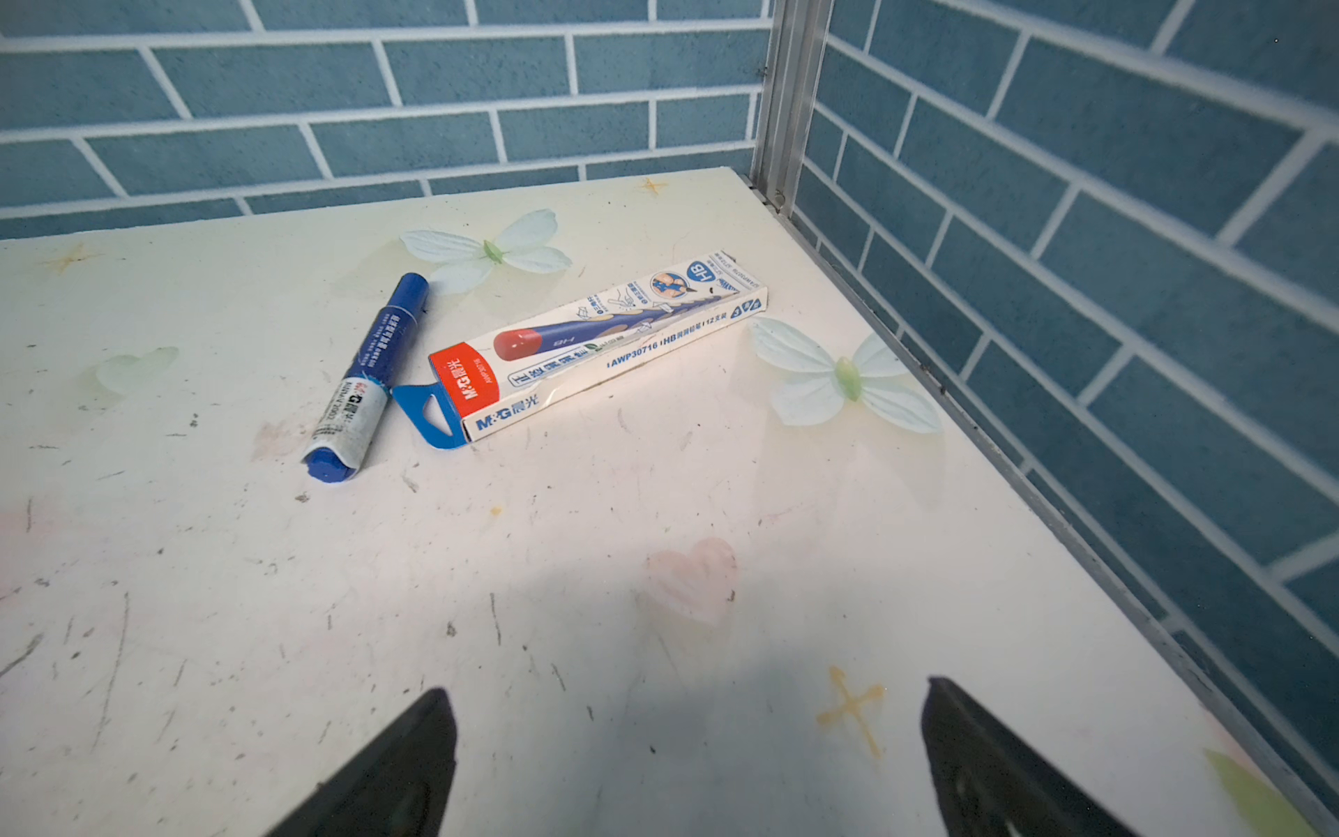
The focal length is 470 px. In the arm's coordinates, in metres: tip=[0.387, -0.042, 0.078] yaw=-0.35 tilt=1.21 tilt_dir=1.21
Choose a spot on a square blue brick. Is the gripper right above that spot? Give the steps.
Square blue brick: at (328, 77)
Where the gripper would land: (672, 764)
Error right in the image ≈ -0.230 m
Error up in the image ≈ 0.335 m
Image right, in the arm's axes = (cos(yaw), sin(yaw)) = (cos(-0.35), sin(-0.35)) = (0.939, -0.343)
Image up, in the arm's axes = (-sin(yaw), cos(yaw)) = (0.343, 0.939)
Move = error right · image right + error up · image up = -0.230 · (0.939, -0.343) + 0.335 · (0.343, 0.939) = (-0.101, 0.393) m
New position = tip + move = (0.387, -0.042) + (-0.101, 0.393) = (0.286, 0.351) m
Distance to move = √((-0.101)² + 0.393²) = 0.406 m
Lined up (within 0.02 m)? 0.406 ≥ 0.02, so no
